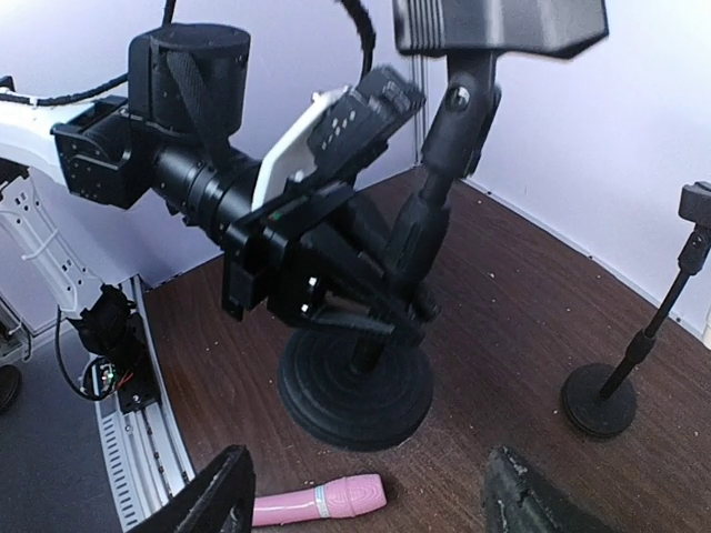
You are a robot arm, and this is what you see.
Seen from the camera, pixel (110, 185) lies at a depth of 203 mm.
Of pixel (96, 160) and pixel (127, 382), the one sitting further away is pixel (127, 382).
The distance from the camera to pixel (360, 485) is 337 mm.
For pixel (316, 112) versus pixel (201, 441), closer to the camera is pixel (316, 112).
Measured in 3D, the distance from pixel (579, 486) to pixel (360, 485) is 254 mm.
Pixel (579, 486) is at a depth of 331 mm.
Straight-line distance, pixel (110, 185) to pixel (201, 441): 361 mm.
Pixel (316, 112) lies at a distance from pixel (127, 382) of about 532 mm.
